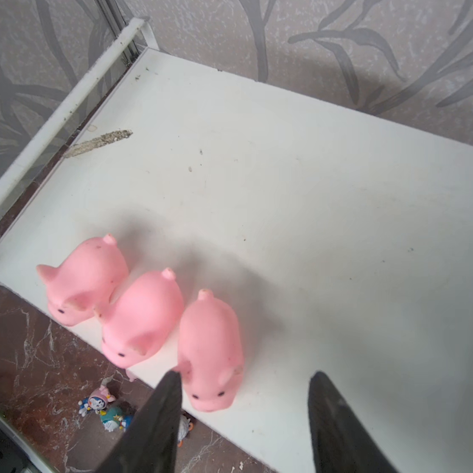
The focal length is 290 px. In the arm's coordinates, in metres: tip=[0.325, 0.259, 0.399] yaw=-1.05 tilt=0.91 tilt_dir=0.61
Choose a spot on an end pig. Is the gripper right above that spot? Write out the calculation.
End pig: pixel (210, 347)
Where the gripper would land: (251, 377)
Gap right in the picture ≈ -0.016 m
Gap up in the picture ≈ 0.013 m
Picture right, in the arm's axes = (cos(yaw), sin(yaw)) = (cos(-1.05), sin(-1.05)) = (0.498, -0.867)
Picture up, in the arm's axes = (-sin(yaw), cos(yaw)) = (0.867, 0.498)
Move = gap right × picture right + gap up × picture up = -0.016 × (0.498, -0.867) + 0.013 × (0.867, 0.498) = (0.003, 0.020) m
Target = tip + move = (0.325, 0.259) + (0.003, 0.020) = (0.328, 0.279) m
Distance to move = √(0.003² + 0.020²) = 0.02022 m
Lined up (within 0.02 m)? 0.02022 ≥ 0.02, so no
